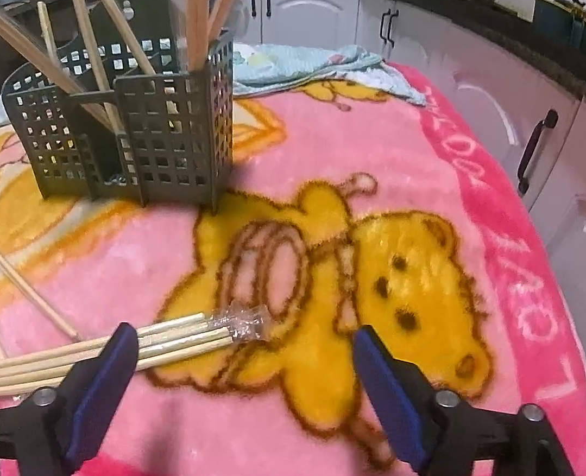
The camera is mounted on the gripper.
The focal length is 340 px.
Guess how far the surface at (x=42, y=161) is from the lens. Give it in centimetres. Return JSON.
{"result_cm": 21.6}

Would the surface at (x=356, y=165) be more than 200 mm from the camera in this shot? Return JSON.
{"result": true}

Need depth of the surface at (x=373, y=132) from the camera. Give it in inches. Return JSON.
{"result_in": 13.8}

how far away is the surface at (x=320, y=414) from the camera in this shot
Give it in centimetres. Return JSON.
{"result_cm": 14.7}

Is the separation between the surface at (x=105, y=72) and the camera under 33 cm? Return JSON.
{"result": true}

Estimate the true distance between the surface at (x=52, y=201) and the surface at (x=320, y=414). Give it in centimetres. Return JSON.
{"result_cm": 27.2}

